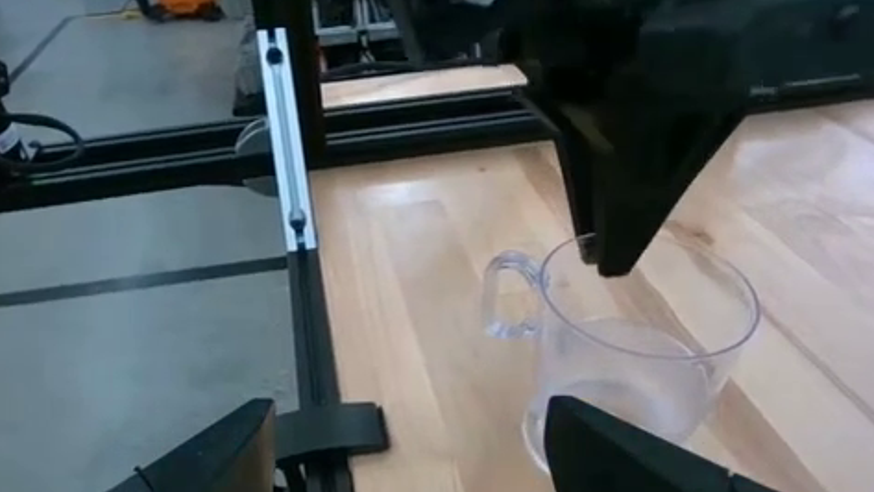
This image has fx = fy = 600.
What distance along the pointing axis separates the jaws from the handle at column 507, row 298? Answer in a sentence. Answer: The axial distance from the jaws to the handle at column 507, row 298 is 228 mm.
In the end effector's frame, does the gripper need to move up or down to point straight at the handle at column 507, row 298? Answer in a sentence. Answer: In the gripper's frame, the vertical direction toward the handle at column 507, row 298 is down.
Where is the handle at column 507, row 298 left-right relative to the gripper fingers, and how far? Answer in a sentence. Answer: The left/right gap between the gripper fingers and the handle at column 507, row 298 measures 78 mm right.
